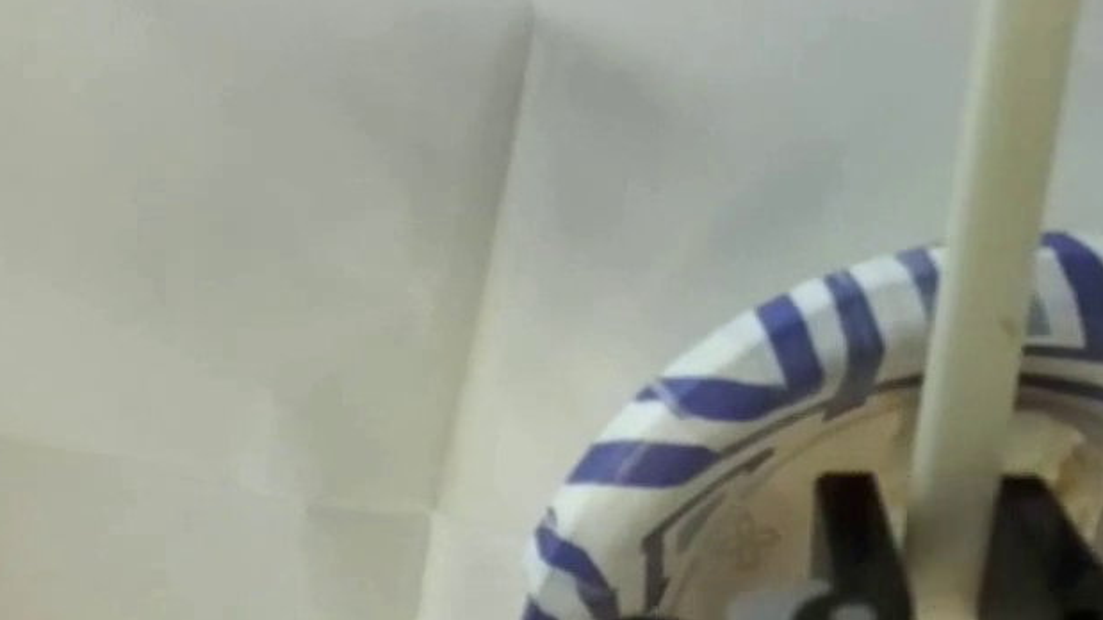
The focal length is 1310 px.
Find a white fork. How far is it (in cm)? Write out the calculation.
Position in the image: (984, 303)
Edge pixels: (935, 304), (1027, 317)
Apparent span = √((1027 - 935)² + (317 - 304)²) = 93 px
Real span ≈ 1.1 cm
Depth = focal length · real span / apparent span = 1310 · 1.1 / 93 = 15.5 cm
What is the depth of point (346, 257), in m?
0.191
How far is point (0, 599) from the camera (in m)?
0.196
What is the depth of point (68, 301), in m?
0.188
